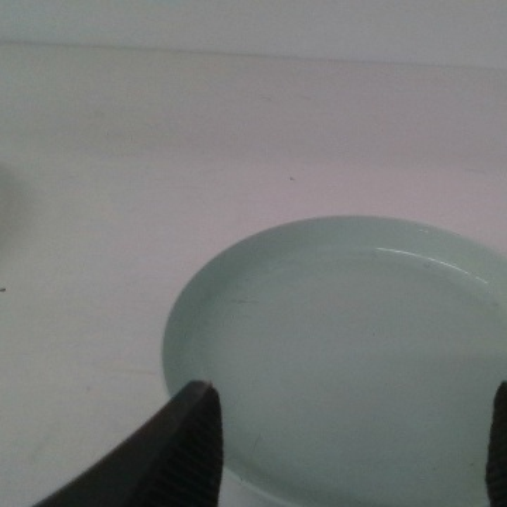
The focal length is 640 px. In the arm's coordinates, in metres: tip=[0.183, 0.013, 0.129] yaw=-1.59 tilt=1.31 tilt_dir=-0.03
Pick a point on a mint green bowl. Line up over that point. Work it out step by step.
Mint green bowl: at (368, 338)
Spot straight below the gripper: below the image
Offset right in the image ≈ 0.018 m
Offset up in the image ≈ 0.153 m
Image right, in the arm's axes = (cos(yaw), sin(yaw)) = (cos(-1.59), sin(-1.59)) = (-0.019, -1.000)
Image up, in the arm's axes = (-sin(yaw), cos(yaw)) = (1.000, -0.019)
Move = offset right × image right + offset up × image up = 0.018 × (-0.019, -1.000) + 0.153 × (1.000, -0.019) = (0.153, -0.021) m
Goal = tip + move = (0.183, 0.013) + (0.153, -0.021) = (0.336, -0.008) m
Length of the move = √(0.153² + (-0.021)²) = 0.154 m
Lined up already (within 0.02 m)? 0.154 ≥ 0.02, so no
